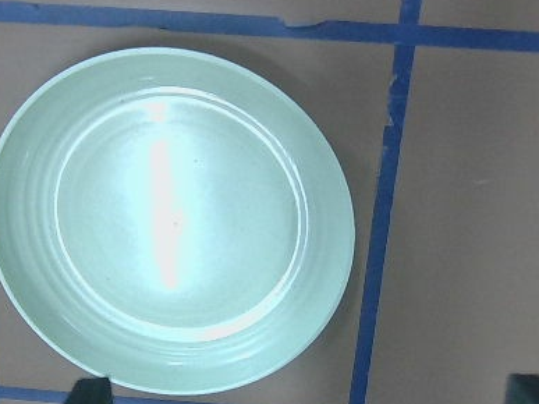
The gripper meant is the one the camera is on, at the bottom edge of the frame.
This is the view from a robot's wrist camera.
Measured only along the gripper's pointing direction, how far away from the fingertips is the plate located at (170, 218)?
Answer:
8.1 inches
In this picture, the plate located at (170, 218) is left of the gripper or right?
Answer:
Left
